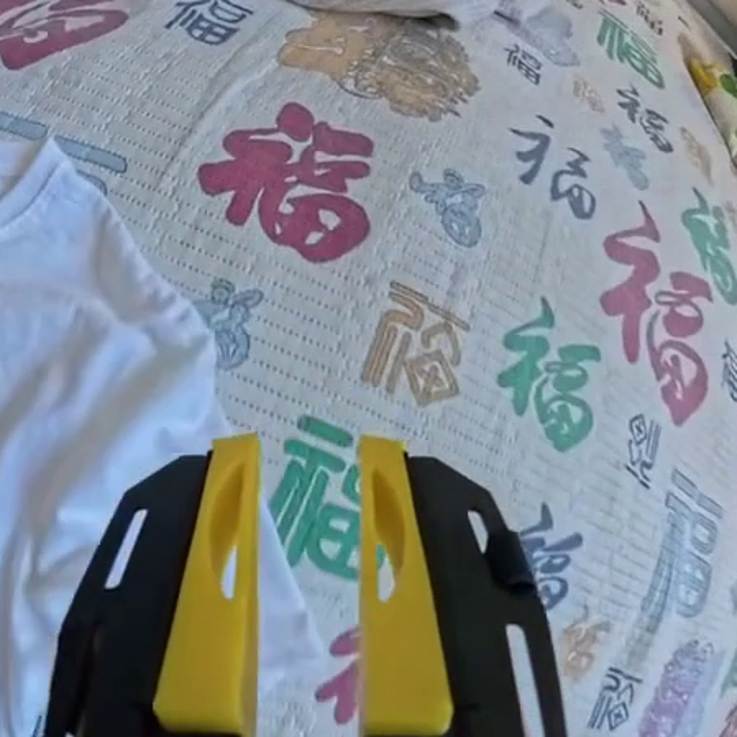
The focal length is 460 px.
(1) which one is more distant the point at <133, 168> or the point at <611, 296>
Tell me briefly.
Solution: the point at <611, 296>
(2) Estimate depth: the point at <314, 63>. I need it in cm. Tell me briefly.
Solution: The camera is 40.4 cm from the point at <314, 63>.
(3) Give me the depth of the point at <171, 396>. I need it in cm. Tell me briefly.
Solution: Roughly 29.0 cm from the viewpoint.
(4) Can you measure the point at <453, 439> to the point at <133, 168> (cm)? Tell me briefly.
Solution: Estimated: 33.1 cm.
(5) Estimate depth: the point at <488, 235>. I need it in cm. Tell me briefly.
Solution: Roughly 42.0 cm from the viewpoint.
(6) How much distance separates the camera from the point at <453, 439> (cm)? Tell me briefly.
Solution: The point at <453, 439> sits about 35.8 cm away.
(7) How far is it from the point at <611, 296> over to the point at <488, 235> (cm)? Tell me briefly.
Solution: That's roughly 16.4 cm.
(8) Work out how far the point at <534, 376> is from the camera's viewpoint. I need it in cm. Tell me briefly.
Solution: 40.2 cm, roughly.
